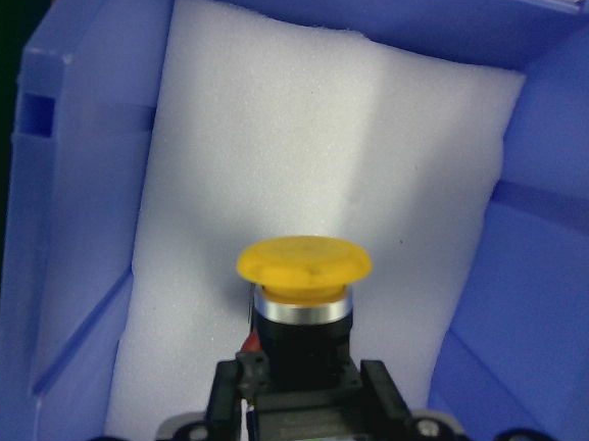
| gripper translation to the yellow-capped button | Right 2 millimetres / up 41 millimetres / back 3 millimetres |
